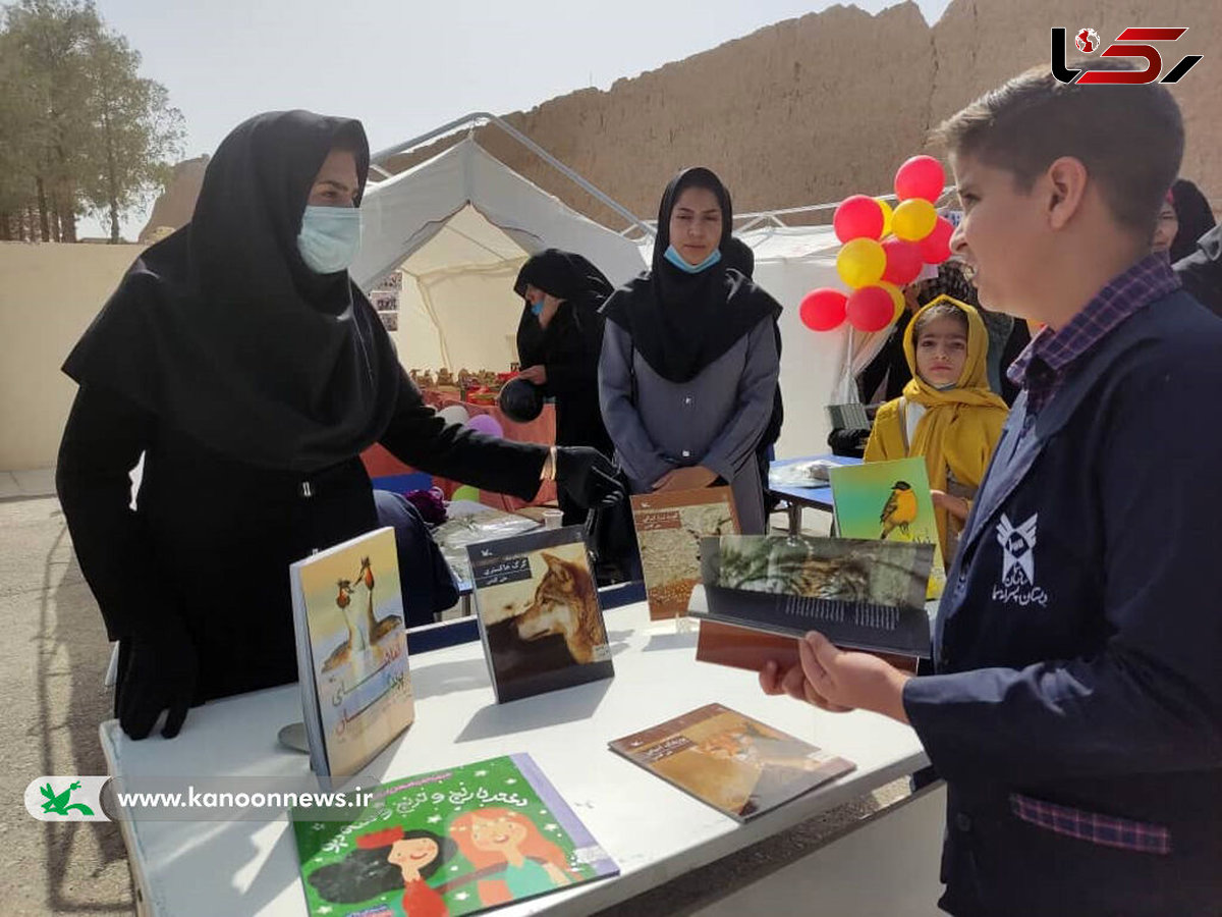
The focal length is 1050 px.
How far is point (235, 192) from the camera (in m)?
1.474
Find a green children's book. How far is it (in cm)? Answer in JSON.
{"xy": [888, 507], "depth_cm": 170.0}
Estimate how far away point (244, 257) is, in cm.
145.9
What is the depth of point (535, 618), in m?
1.422
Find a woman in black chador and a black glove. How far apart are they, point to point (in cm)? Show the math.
Woman in black chador: pixel (246, 420), depth ≈ 142.8 cm
Black glove: pixel (157, 679), depth ≈ 131.6 cm
Difference across the image ≈ 33.6 cm
Depth difference = 142.8 - 131.6 = 11.2 cm
Straight-line distance = sqrt(difference across the image^2 + depth difference^2) = sqrt(33.6^2 + 11.2^2) = 35.4 cm
